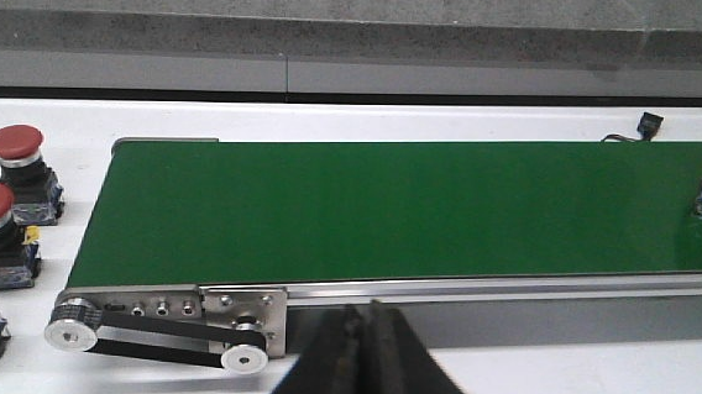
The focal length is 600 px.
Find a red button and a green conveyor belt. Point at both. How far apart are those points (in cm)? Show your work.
Red button: pixel (17, 141), depth ≈ 44.3 cm
Green conveyor belt: pixel (202, 213), depth ≈ 40.8 cm
Difference across the image ≈ 15.1 cm
Depth difference = 44.3 - 40.8 = 3.5 cm
Total distance = sqrt(difference across the image^2 + depth difference^2) = sqrt(15.1^2 + 3.5^2) = 15.5 cm
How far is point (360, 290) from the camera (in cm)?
37.5
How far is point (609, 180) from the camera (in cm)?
46.5
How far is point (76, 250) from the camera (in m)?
0.469
